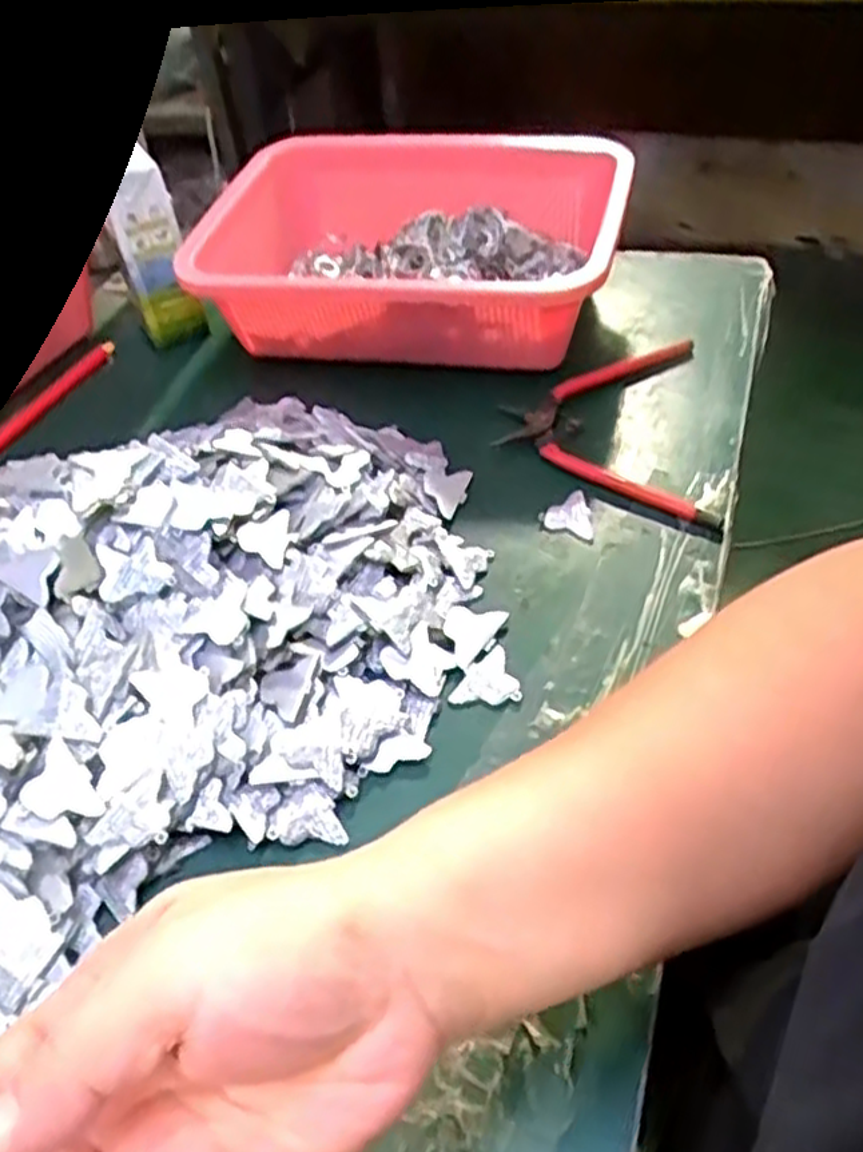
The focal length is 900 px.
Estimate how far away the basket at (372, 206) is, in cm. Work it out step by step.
Opposite edges: (180, 245), (615, 254)
Real size parallel to the image plane ≈ 28.3 cm
Size in the image = sqrt((615 - 180)^2 + (254 - 245)^2) = 435 px
Distance = focal length * real size / size in the image = 900 * 28.3 / 435 = 58.6 cm
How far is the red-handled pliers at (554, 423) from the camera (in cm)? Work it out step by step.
Opposite edges: (502, 407), (719, 533)
Real size parallel to the image plane ≈ 14.1 cm
Size in the image = sqrt((719 - 502)^2 + (533 - 407)^2) = 251 px
Distance = focal length * real size / size in the image = 900 * 14.1 / 251 = 50.6 cm
